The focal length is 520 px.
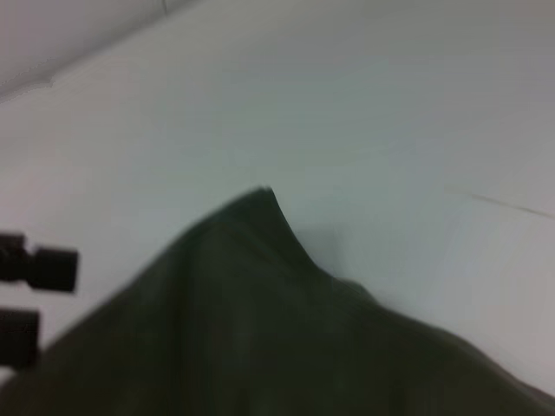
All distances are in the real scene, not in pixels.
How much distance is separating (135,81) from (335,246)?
0.388m

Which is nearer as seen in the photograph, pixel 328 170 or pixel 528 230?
pixel 528 230

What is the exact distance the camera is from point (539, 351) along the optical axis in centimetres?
24.9

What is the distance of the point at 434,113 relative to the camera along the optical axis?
17.14 inches

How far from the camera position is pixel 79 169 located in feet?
1.533

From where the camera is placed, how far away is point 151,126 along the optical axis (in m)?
0.510

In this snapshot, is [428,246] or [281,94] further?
[281,94]

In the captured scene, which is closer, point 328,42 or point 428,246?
point 428,246

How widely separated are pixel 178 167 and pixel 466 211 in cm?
23.2

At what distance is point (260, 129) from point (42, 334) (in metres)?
0.244

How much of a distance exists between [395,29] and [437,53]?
88 millimetres

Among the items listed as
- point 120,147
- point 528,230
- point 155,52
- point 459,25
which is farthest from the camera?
point 155,52

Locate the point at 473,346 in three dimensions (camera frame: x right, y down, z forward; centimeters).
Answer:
(9.2, 6.6, 25.6)

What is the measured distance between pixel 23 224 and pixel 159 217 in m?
0.113

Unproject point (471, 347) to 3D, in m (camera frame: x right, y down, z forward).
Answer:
(0.090, 0.066, 0.253)

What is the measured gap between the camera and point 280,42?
2.057 feet

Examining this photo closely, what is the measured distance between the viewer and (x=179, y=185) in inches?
16.35

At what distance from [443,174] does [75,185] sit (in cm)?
29.7

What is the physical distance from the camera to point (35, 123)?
1.850 ft

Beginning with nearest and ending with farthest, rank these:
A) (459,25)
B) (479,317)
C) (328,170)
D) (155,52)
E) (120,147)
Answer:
(479,317) → (328,170) → (120,147) → (459,25) → (155,52)

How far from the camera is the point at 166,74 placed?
2.000 feet

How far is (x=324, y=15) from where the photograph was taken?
0.670 m

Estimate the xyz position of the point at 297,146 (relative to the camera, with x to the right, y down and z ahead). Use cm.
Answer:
(1.2, -5.3, 43.3)
